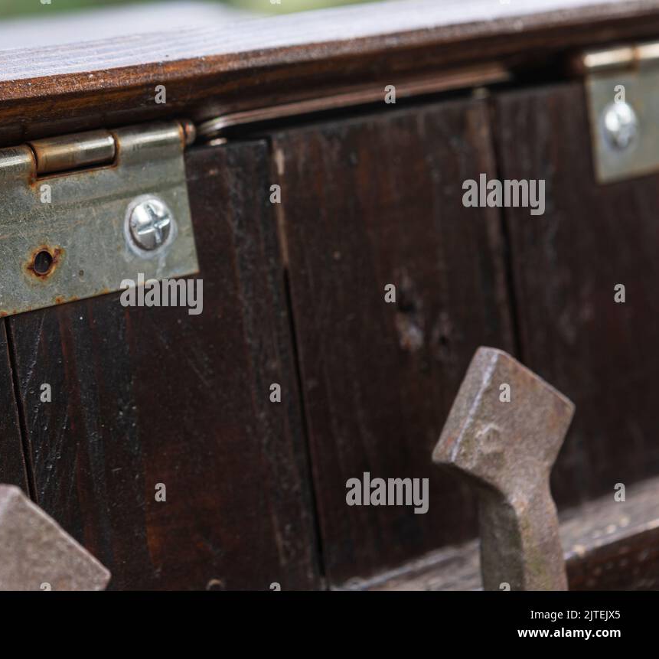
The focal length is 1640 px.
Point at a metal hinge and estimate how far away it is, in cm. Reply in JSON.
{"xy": [29, 226], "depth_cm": 31.9}
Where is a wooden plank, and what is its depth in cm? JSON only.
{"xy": [376, 343], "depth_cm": 36.4}
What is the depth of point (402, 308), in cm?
36.7
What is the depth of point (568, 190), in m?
0.387
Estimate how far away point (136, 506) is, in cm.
33.4
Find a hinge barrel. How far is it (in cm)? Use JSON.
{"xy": [74, 151], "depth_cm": 32.1}
